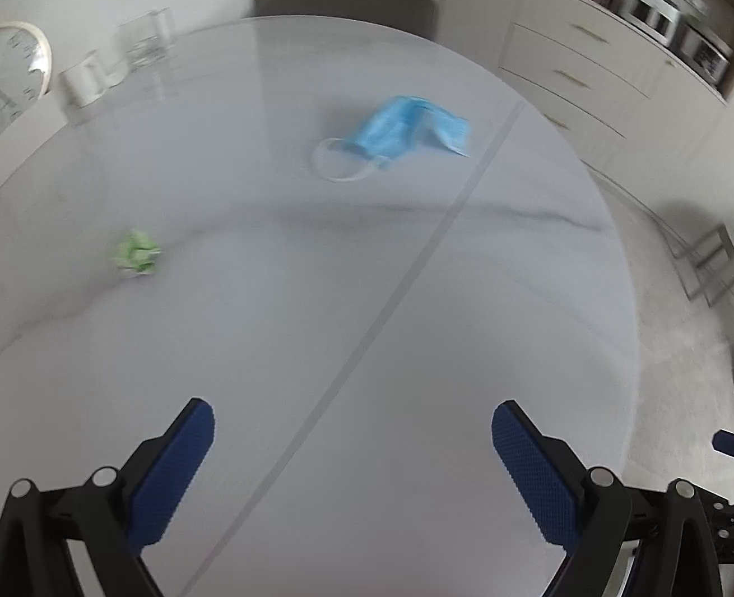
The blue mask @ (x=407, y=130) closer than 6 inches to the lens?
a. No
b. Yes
a
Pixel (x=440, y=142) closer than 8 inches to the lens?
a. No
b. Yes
a
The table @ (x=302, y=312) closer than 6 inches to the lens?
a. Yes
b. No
b
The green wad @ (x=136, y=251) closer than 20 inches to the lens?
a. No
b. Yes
b
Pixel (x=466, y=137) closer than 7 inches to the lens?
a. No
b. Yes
a
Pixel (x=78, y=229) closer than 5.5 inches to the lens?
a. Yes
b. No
b
